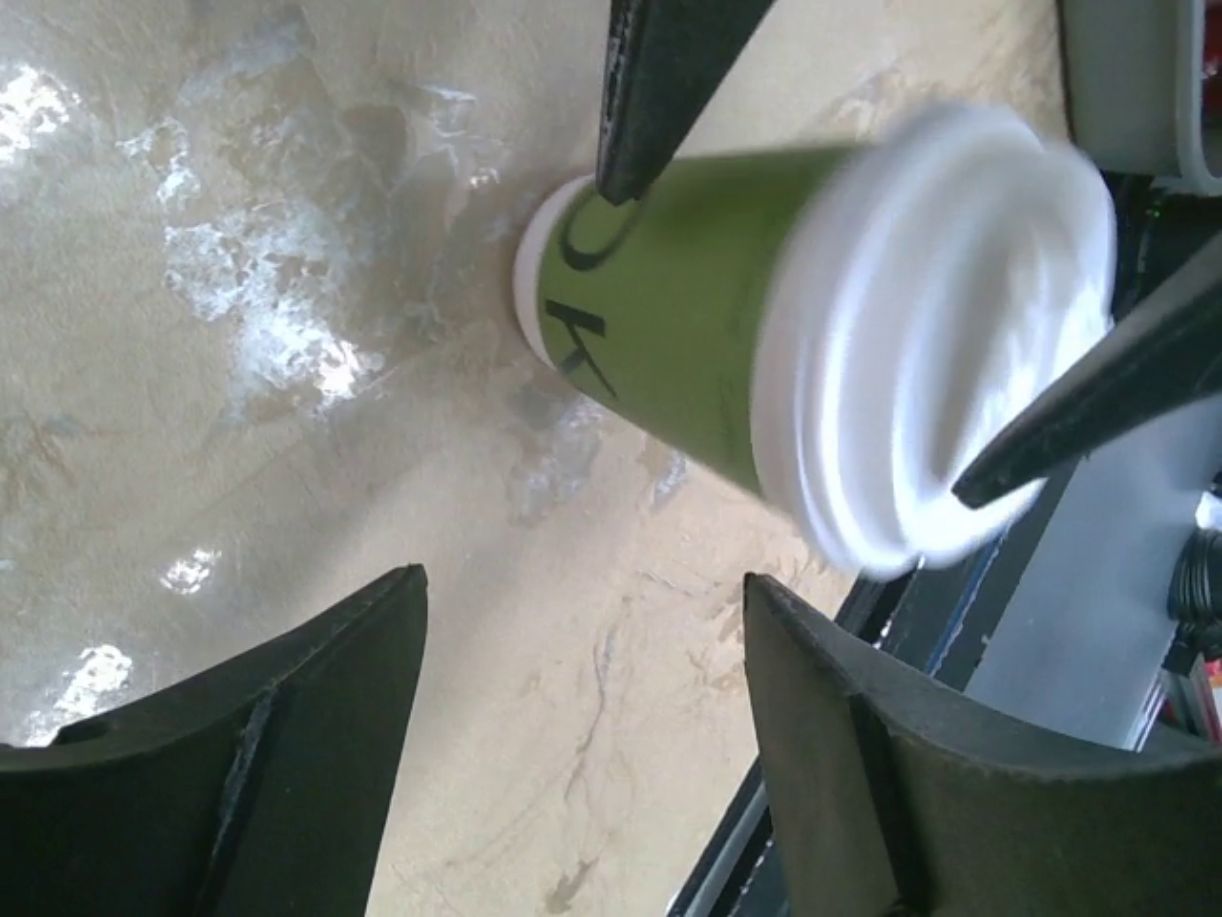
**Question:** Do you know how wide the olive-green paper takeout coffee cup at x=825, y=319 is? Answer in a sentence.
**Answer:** I'd put it at 10.8 centimeters.

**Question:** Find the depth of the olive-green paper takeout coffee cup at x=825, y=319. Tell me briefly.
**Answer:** Approximately 11.5 centimeters.

